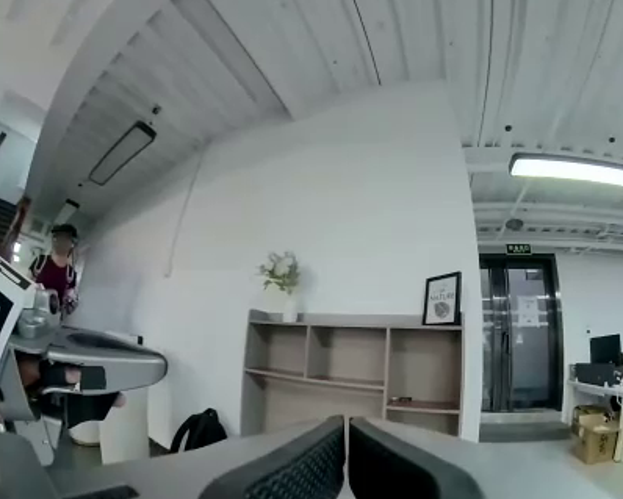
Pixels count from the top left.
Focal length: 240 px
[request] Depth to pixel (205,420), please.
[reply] Roughly 965 mm.
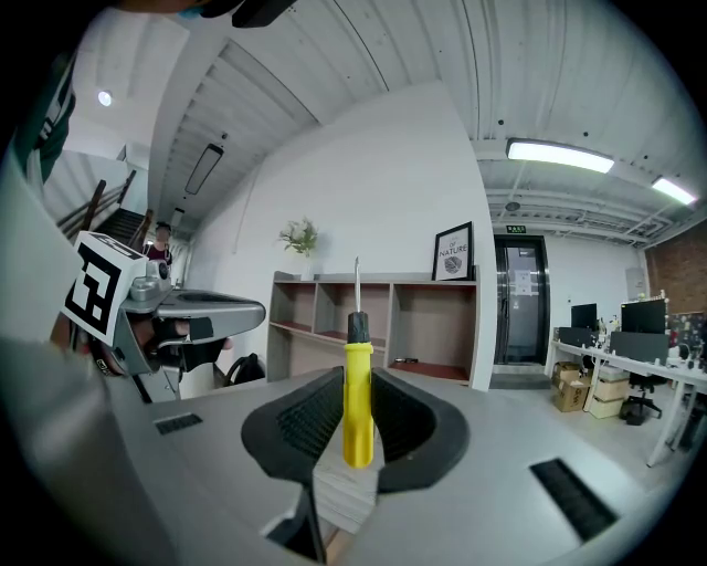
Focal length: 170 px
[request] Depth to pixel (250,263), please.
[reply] Roughly 1228 mm.
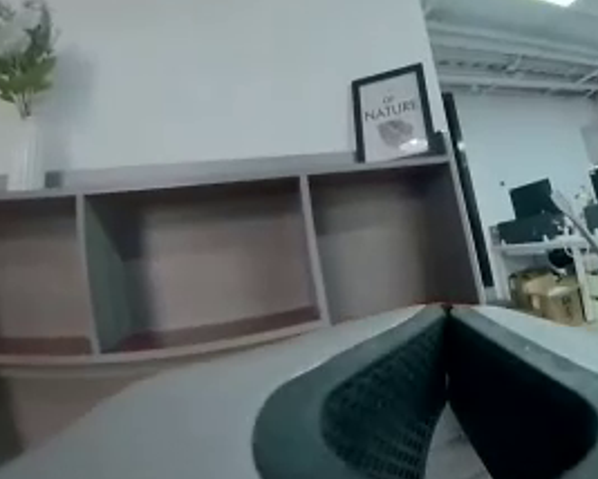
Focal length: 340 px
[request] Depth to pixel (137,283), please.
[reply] Roughly 615 mm.
